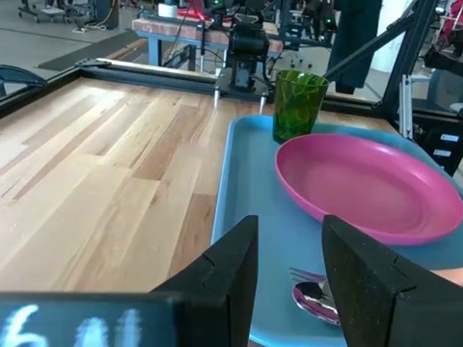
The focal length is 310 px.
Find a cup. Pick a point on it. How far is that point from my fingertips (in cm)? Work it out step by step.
Where the fingertips would meet: at (294, 230), depth ≈ 11.0 cm
Cup: at (300, 86), depth ≈ 49.1 cm
Ahead = object depth - fingertip depth = 49.1 - 11.0 = 38.1 cm
Right of the fingertips ≈ 4.5 cm
Down from the fingertips ≈ -16.1 cm
Straight-line distance = √(ahead² + right² + down²) = √(38.1² + 4.5² + (-16.1)²) = 41.6 cm
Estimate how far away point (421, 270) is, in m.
0.068
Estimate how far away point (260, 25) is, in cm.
68.4
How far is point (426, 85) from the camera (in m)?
2.476
